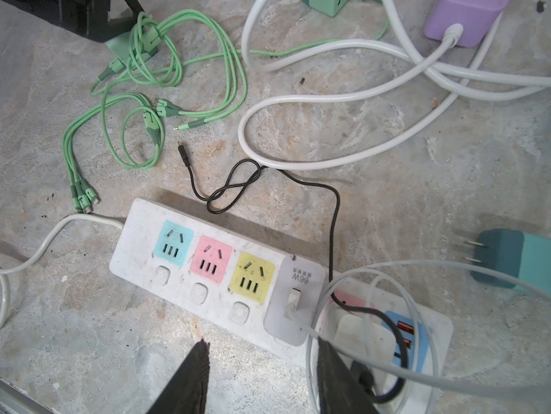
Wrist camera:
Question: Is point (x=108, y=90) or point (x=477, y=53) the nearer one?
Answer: point (x=477, y=53)

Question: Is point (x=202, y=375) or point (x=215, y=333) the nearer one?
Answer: point (x=202, y=375)

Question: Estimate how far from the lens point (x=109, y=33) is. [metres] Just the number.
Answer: 0.246

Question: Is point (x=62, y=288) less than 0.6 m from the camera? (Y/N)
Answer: Y

